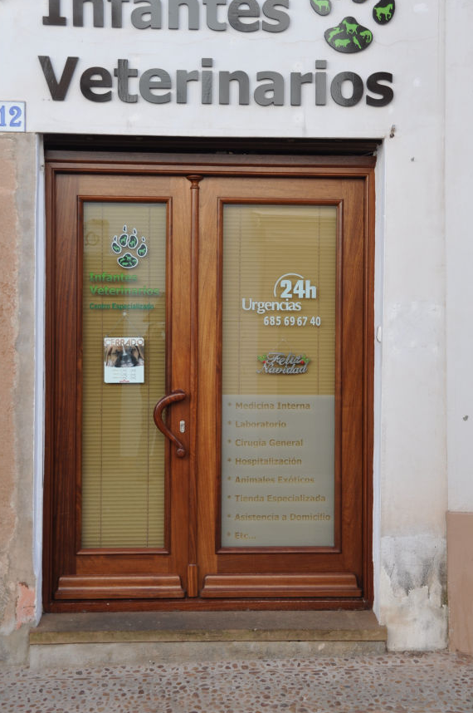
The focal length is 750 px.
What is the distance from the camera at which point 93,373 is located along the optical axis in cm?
487

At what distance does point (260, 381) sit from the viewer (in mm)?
4949

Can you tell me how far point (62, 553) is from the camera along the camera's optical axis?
4849mm

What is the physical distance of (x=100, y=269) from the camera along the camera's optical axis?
15.9ft

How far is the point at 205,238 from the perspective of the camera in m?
4.84

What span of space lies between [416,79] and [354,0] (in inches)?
24.0

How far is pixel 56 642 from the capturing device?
4.52 meters

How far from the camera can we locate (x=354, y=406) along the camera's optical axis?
494cm

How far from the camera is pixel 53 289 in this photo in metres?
4.76

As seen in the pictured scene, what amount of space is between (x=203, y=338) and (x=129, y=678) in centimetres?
207

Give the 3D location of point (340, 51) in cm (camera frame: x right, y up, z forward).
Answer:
(64, 187, 455)

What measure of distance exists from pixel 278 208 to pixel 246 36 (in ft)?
3.55

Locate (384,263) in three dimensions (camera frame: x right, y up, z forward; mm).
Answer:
(920, 575, 4639)

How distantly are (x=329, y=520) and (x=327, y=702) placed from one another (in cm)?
120

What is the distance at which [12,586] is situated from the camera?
4.55 m

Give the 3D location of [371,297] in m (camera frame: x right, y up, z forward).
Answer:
(0.88, 0.39, 4.86)

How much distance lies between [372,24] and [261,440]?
8.87 feet

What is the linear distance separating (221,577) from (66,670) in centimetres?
108
